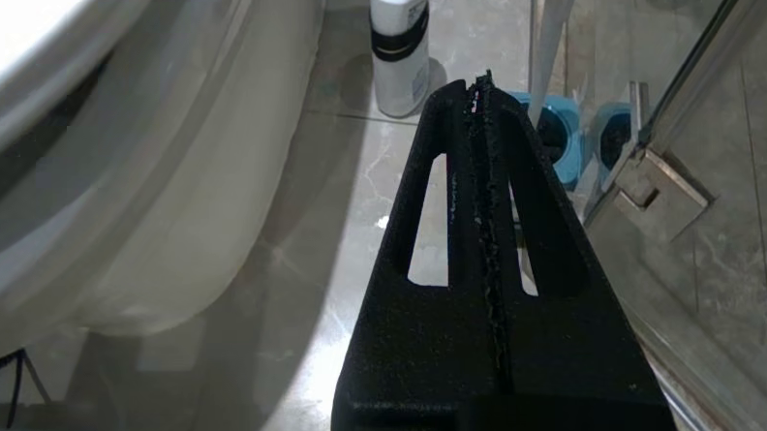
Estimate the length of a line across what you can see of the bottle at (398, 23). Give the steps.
True size ≈ 6.6 cm
Edges: (370, 25), (427, 23)
Size in the image = √((427 - 370)² + (25 - 23)²) = 57 px
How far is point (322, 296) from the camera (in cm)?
71.8
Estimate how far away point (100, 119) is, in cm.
36.2
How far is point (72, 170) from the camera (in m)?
0.346
